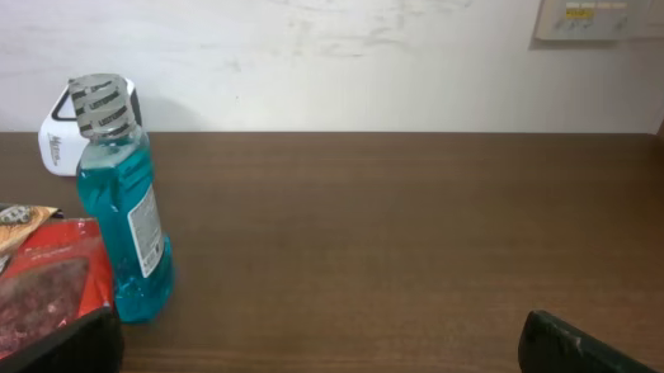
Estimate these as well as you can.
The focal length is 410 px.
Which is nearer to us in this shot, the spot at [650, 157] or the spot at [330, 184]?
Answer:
The spot at [330, 184] is closer.
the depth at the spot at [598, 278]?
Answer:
It's roughly 0.367 m from the lens.
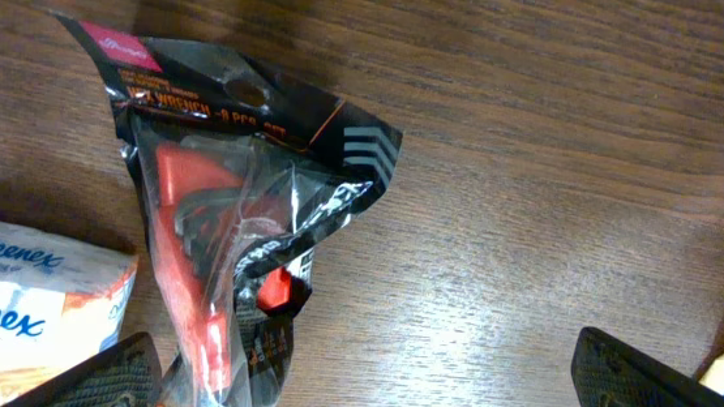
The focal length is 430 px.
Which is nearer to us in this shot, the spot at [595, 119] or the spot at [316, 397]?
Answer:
The spot at [595, 119] is closer.
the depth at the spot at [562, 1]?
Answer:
It's roughly 0.115 m from the lens.
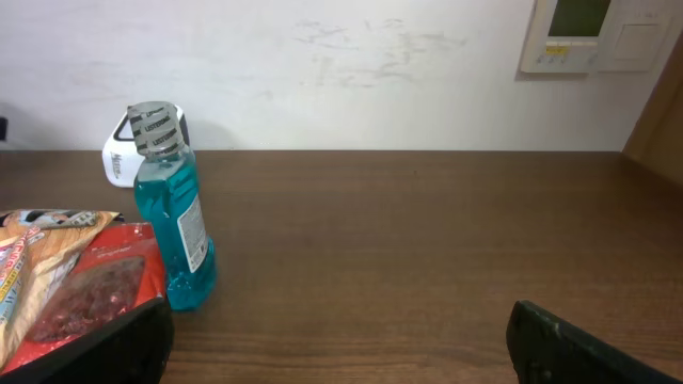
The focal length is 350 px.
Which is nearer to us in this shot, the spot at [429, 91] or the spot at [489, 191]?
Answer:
The spot at [489, 191] is closer.
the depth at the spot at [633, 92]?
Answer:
It's roughly 0.603 m from the lens.
